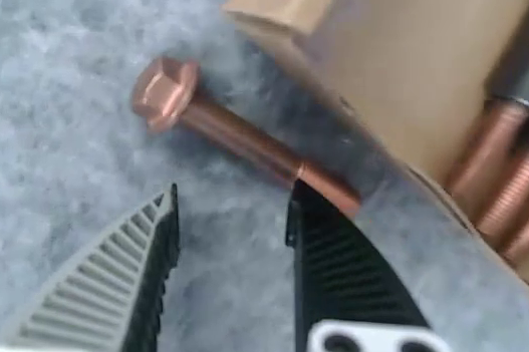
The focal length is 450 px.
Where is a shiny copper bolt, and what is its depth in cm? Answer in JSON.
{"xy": [491, 142], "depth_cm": 15.6}
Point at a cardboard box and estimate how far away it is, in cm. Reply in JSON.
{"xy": [390, 8], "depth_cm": 14.5}
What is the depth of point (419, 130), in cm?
15.8
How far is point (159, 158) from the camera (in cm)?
13.4
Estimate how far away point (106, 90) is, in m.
0.126
